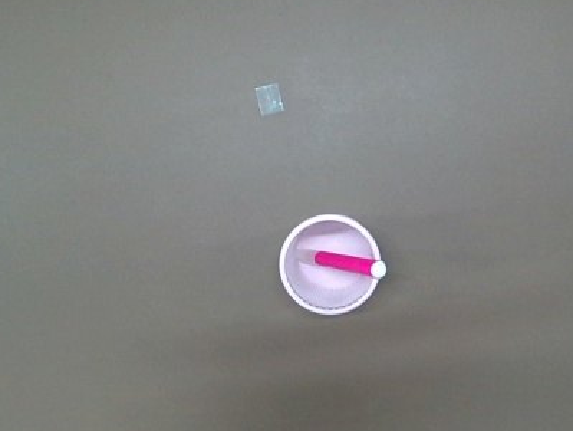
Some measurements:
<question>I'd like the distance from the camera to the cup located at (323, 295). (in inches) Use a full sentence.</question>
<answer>The cup located at (323, 295) appears at a camera distance of 22 inches.</answer>
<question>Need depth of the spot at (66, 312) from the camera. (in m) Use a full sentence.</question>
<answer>The distance between the lens and the spot at (66, 312) is 0.62 meters.</answer>
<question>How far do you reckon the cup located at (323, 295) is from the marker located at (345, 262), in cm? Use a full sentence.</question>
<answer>In the real scene, the cup located at (323, 295) and the marker located at (345, 262) are separated by 5 centimeters, point to point.</answer>
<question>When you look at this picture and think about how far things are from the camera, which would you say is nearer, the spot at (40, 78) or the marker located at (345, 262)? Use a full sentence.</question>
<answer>For the spot at (40, 78) versus the marker located at (345, 262), closer to the camera is the marker located at (345, 262).</answer>
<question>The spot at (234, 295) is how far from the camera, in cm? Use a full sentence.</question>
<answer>Along the camera's viewing axis, the spot at (234, 295) is 60 centimeters out.</answer>
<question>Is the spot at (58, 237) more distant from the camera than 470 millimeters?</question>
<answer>Yes.</answer>
